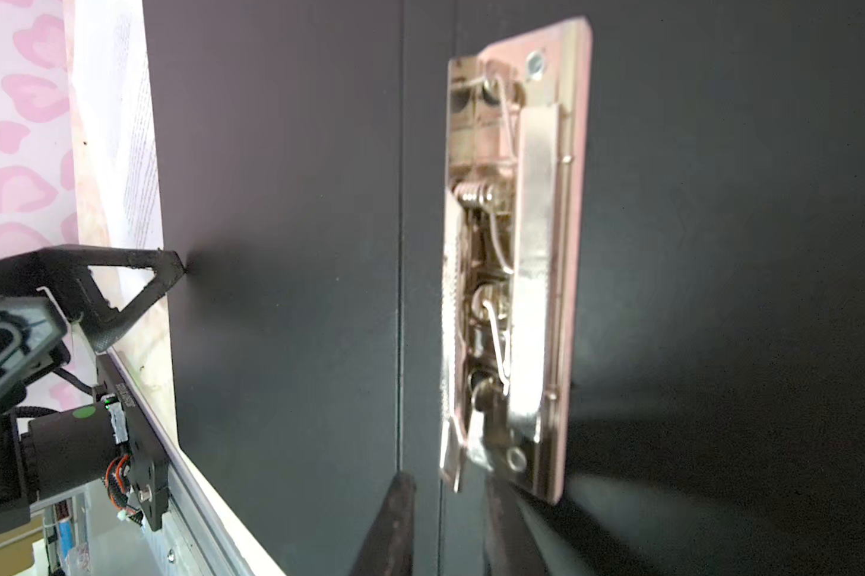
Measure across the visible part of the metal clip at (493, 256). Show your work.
Physical size ≈ 3.1 cm
Opposite edges: (443, 253), (577, 261)
Size in the image = sqrt((577 - 443)^2 + (261 - 253)^2) = 134 px
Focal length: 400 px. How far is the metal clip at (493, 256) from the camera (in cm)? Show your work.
Distance = focal length * physical size / size in the image = 400 * 3.1 / 134 = 9.3 cm
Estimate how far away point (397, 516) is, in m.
0.077
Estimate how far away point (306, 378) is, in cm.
15.8
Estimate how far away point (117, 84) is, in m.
0.315
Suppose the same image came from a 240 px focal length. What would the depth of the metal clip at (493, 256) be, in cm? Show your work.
Distance = focal length * physical size / size in the image = 240 * 3.1 / 134 = 5.6 cm
